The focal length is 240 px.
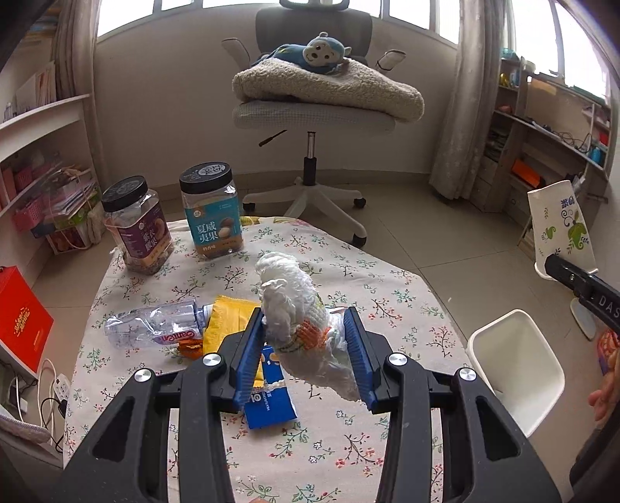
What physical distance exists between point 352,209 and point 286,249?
760mm

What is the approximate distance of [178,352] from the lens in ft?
0.91

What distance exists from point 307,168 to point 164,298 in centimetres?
72.6

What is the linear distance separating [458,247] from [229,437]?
112.1cm

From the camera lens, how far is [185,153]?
3.470ft

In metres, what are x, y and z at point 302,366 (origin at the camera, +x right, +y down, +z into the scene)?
(-0.001, 0.053, 0.107)

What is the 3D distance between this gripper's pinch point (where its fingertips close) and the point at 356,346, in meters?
0.04

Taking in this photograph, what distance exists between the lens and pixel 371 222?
1051 mm

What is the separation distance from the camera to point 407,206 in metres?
1.20

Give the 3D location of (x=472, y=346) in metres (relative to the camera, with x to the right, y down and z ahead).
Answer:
(0.264, 0.143, 0.290)

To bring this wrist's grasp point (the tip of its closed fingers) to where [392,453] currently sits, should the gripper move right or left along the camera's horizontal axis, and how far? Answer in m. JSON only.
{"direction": "right", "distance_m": 0.022}

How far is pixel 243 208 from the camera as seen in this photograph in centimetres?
107.2

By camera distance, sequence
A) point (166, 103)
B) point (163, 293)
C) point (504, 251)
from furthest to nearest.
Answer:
point (504, 251) > point (166, 103) > point (163, 293)

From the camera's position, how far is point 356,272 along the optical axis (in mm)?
410

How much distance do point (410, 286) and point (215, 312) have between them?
322 millimetres

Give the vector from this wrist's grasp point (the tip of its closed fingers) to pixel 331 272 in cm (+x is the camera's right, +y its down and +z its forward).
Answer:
(4.6, -0.6, 27.6)

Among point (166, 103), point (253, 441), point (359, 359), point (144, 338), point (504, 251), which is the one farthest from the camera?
point (504, 251)

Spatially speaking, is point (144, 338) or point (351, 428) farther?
point (144, 338)

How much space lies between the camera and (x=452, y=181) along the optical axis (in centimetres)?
118.5

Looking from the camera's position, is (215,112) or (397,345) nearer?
(397,345)

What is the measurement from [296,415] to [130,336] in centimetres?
25.8

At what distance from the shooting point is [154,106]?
83.4 cm

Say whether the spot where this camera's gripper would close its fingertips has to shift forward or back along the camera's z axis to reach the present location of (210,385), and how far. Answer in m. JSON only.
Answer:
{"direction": "back", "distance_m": 0.066}

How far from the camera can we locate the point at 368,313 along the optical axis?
1.146ft

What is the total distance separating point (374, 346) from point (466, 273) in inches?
38.01

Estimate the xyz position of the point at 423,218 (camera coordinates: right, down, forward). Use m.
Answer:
(0.614, -0.197, 1.123)
